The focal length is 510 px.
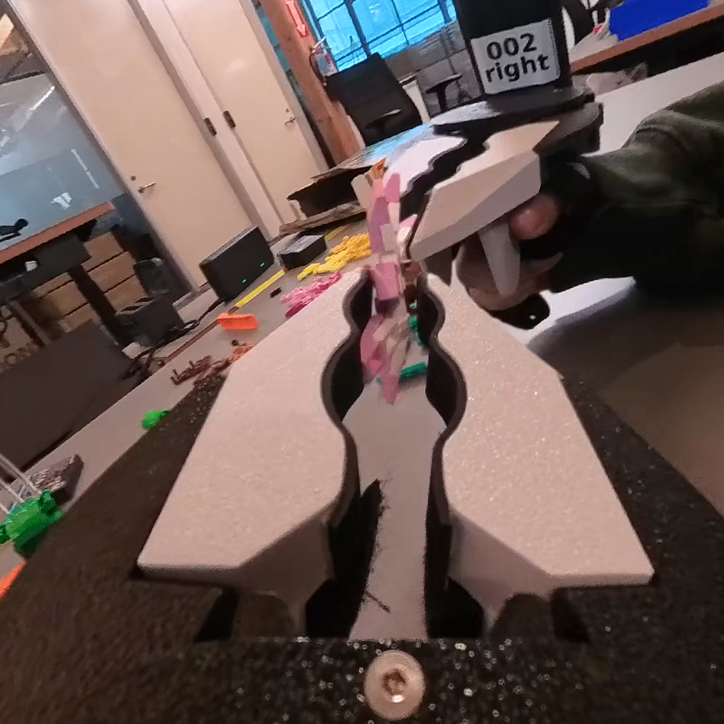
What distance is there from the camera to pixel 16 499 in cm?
29.4

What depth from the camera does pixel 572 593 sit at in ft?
0.20

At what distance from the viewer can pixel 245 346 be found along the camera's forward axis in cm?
47.8

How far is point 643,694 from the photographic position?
0.05 meters

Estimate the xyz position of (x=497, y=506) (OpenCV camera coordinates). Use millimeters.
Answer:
(19, 20, 72)

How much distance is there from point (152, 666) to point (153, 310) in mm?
612

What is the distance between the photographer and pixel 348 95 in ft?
8.84

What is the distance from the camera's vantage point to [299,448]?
0.08 m

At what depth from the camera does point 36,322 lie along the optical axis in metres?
3.79

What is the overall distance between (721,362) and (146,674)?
0.23m

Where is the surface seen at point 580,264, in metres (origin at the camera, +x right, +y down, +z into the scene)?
(0.118, -0.053, 0.266)

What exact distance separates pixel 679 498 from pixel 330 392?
0.06 m

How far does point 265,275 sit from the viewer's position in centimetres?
70.4

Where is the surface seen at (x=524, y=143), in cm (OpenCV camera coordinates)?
(6.2, -8.3, 18.4)

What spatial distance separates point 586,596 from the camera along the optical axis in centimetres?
6.2
